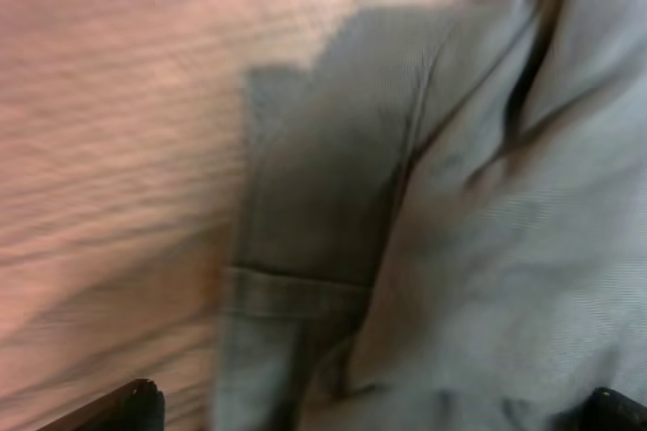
Find the left/right offset of the grey fabric at pixel [526, 239] relative to the tips of the gripper. Roughly is fine.
Answer:
Roughly 4 cm to the right.
How far forward of the tool tip is the grey fabric at pixel [526, 239], along the tool axis? Roughly is fine.
Answer:
4 cm.
